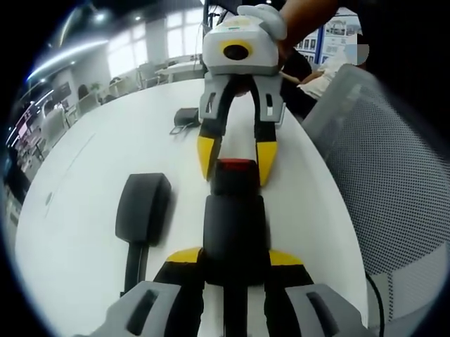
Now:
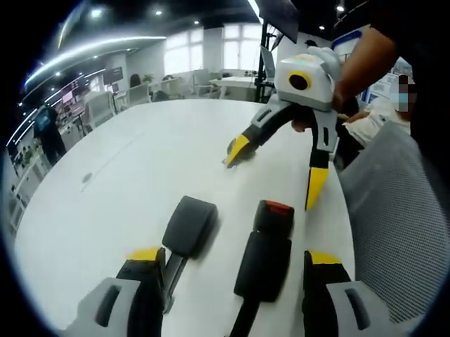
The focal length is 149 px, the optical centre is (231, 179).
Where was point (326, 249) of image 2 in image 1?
[309, 199]
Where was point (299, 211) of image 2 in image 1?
hidden
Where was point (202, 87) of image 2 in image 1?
[149, 80]
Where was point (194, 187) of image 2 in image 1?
[144, 167]
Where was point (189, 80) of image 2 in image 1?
[136, 77]
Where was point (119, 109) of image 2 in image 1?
[72, 124]
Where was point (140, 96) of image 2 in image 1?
[89, 105]
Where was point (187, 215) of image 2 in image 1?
[135, 196]
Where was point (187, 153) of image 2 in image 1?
[135, 138]
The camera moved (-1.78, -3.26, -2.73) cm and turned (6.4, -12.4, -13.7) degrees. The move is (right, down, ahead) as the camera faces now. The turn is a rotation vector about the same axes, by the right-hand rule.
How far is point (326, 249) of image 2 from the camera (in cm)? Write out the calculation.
Match in image 1: (309, 199)
Lens distortion: too large to triangulate
Depth ≈ 16.3 cm
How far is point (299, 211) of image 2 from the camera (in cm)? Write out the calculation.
Match in image 1: hidden, so can't triangulate
Depth ≈ 21.5 cm
